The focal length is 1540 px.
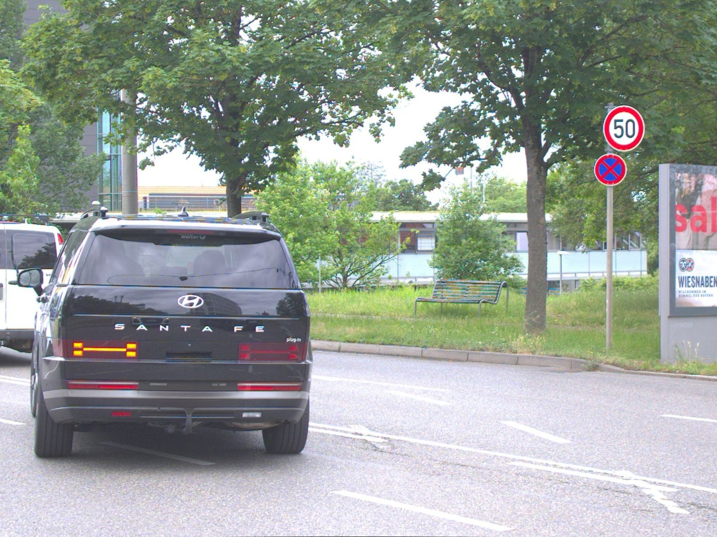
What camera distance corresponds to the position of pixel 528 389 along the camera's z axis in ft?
56.2

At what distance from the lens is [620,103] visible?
938 inches

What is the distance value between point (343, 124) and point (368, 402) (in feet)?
54.5

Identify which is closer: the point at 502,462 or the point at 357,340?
the point at 502,462

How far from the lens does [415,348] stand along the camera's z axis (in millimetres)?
22842

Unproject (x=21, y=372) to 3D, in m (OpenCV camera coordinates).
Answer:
(-4.22, 1.29, 19.24)

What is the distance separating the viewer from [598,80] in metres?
21.6

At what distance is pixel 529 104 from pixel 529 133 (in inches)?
19.8

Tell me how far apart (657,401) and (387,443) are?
4.66 metres

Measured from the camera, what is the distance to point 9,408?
14.6m

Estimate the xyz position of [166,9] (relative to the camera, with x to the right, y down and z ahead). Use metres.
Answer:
(-3.24, -4.34, 25.84)

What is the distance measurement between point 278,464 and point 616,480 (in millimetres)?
2263

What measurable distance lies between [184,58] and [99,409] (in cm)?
1830

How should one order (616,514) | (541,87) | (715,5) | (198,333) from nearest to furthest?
(616,514), (198,333), (715,5), (541,87)

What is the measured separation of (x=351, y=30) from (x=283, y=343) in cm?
1690

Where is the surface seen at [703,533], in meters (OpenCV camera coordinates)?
(1.85, 1.42, 8.28)

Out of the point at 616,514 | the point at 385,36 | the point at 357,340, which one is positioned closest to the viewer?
the point at 616,514

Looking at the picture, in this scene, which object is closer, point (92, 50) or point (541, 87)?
point (541, 87)

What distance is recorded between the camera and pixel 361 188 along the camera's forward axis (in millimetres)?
74537

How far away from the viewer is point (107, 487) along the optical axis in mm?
9581

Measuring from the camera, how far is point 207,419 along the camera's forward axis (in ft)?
31.0

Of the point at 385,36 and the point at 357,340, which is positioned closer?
the point at 357,340

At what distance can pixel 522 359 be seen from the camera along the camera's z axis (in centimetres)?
2069
